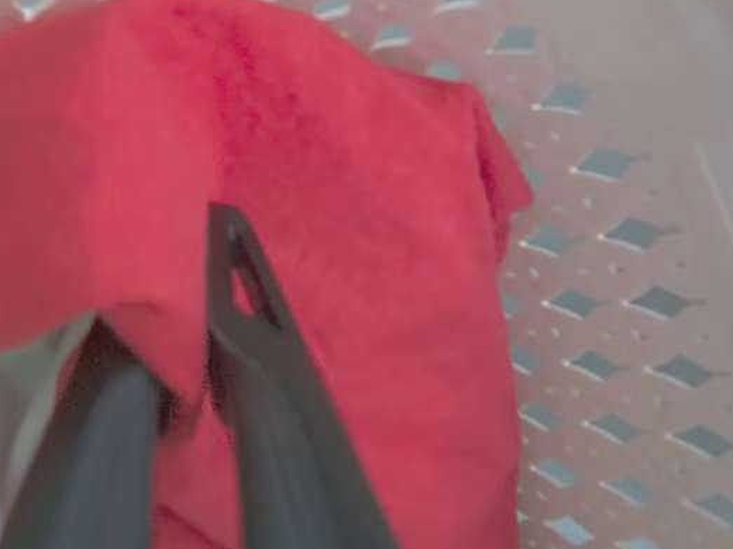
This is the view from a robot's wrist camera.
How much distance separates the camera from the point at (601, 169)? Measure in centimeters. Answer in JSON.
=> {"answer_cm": 11.8}
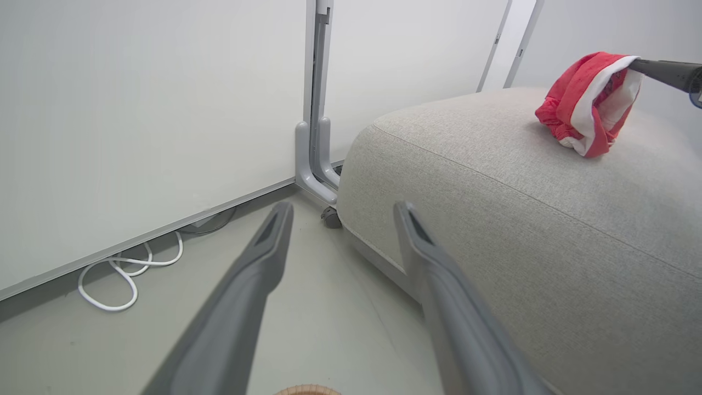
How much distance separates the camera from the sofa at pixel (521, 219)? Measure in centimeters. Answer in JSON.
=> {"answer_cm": 32.1}
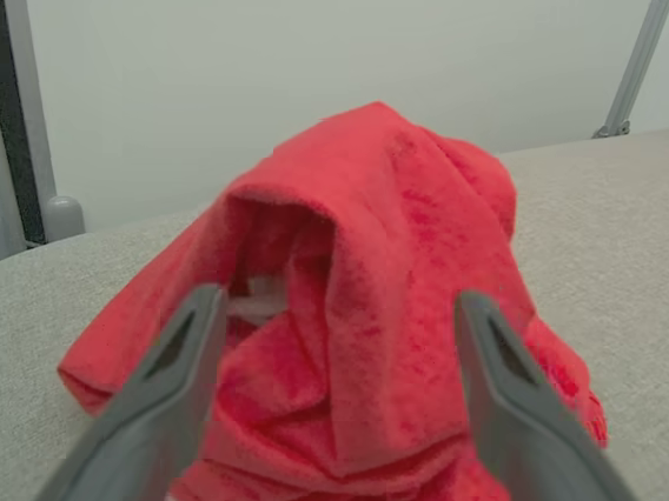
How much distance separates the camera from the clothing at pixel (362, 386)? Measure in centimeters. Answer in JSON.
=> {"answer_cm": 14.2}
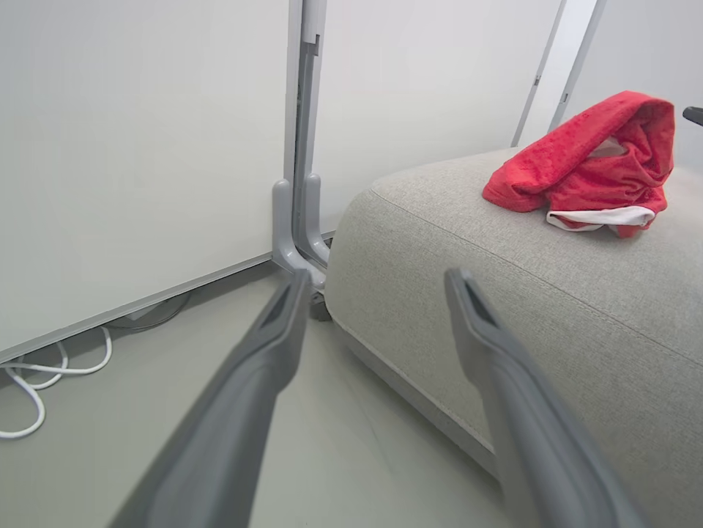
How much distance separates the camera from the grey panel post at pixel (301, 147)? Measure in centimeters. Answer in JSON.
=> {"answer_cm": 72.6}
